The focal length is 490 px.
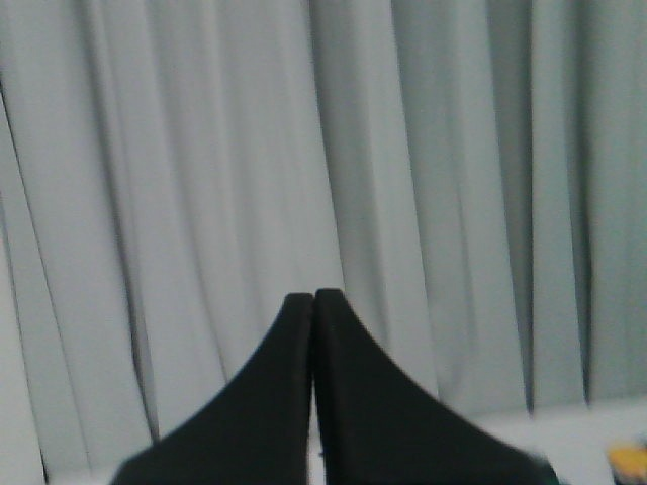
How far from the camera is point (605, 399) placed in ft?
2.213

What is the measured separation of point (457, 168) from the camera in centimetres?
63.6

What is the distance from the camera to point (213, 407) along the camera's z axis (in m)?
0.073

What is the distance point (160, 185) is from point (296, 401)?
58.0 centimetres

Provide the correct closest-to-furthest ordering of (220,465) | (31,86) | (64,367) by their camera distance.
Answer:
(220,465) < (31,86) < (64,367)

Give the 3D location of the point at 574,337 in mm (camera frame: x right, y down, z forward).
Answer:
(329, 155, 657)

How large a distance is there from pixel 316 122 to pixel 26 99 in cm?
34.2

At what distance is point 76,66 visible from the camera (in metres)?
0.606

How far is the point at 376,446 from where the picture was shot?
0.062 meters

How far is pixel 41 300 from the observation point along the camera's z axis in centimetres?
63.7

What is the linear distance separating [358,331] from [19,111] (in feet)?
2.066

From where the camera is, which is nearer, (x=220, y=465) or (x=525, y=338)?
(x=220, y=465)

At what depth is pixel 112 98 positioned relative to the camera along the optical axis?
23.60 inches

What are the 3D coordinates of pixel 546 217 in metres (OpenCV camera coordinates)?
(0.282, -0.003, 0.632)

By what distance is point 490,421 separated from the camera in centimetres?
67.6

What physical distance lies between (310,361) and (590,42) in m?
0.688

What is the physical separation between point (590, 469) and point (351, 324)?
65.2cm

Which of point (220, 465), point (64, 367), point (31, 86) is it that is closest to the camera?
point (220, 465)

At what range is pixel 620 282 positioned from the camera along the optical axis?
25.70 inches

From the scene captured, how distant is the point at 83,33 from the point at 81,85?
0.205ft

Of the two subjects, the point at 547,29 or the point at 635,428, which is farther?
the point at 635,428

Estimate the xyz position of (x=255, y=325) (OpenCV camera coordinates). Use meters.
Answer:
(-0.090, 0.138, 0.648)
